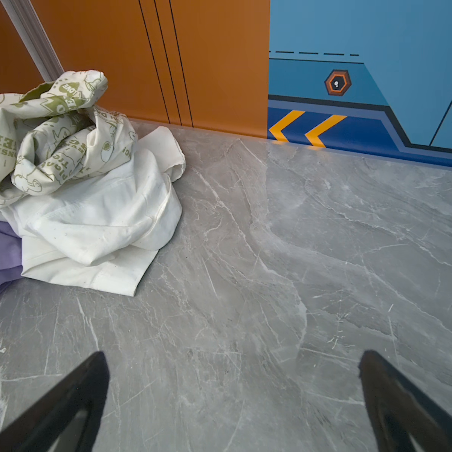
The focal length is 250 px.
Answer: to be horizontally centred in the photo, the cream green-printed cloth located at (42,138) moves right.
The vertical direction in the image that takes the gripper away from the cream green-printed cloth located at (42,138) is down.
